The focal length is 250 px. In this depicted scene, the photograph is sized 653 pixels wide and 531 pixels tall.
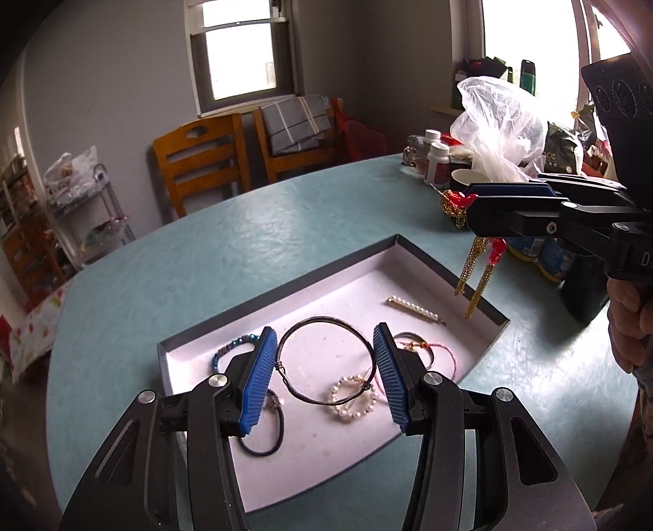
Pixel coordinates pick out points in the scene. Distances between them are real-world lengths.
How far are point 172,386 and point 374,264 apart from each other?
25.8cm

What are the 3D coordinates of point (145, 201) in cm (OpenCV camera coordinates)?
(-89.2, -33.6, 97.1)

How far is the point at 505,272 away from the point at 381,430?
10.75 inches

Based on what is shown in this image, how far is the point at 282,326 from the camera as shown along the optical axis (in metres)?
0.255

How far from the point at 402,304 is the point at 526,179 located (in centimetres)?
31.5

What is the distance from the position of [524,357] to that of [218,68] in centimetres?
147.4

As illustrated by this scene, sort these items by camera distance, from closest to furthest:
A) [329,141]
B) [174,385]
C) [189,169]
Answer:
[174,385], [189,169], [329,141]

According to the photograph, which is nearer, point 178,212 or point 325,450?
point 325,450

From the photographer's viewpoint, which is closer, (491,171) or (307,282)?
(307,282)

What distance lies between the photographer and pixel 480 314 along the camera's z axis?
0.721 ft

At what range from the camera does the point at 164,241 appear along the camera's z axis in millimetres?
401

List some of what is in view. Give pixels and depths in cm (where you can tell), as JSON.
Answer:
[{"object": "clear plastic bag", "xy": [497, 127]}, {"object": "pearl hairpin", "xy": [413, 309], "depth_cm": 25.6}, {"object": "black hair tie", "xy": [267, 433]}, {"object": "pink cord bracelet", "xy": [433, 351]}, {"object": "ornament", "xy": [470, 261]}, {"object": "dark jewelry box", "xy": [445, 268]}]

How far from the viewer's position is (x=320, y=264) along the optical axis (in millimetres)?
328

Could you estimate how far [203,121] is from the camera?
2.853 ft

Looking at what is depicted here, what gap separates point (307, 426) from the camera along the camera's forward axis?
0.581ft

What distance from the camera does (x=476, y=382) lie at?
19.0 cm

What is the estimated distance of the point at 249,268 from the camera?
0.330 metres

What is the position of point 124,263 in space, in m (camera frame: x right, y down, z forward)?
(-0.384, -0.013, 0.364)
